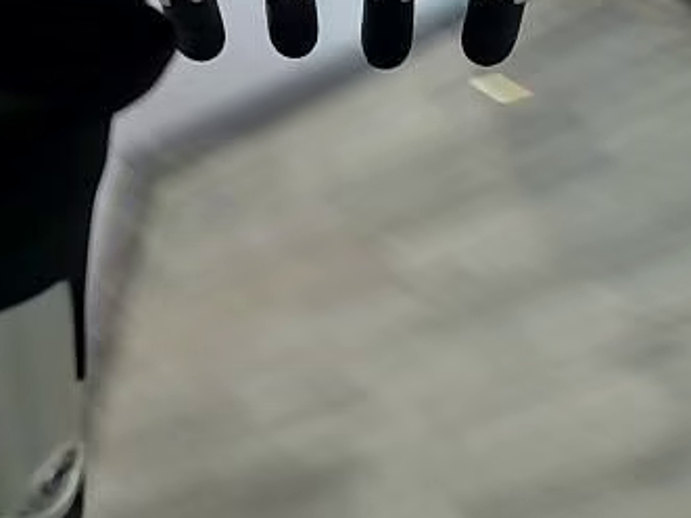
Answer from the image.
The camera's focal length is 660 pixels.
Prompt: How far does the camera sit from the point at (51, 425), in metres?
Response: 0.124 metres

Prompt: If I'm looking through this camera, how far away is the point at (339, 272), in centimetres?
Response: 94.0 centimetres

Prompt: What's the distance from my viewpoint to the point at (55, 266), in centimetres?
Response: 9.0 centimetres

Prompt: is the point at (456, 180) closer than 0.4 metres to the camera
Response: no

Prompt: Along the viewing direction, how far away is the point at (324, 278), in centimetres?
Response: 94.9 centimetres

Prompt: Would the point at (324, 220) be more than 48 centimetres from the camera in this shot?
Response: yes

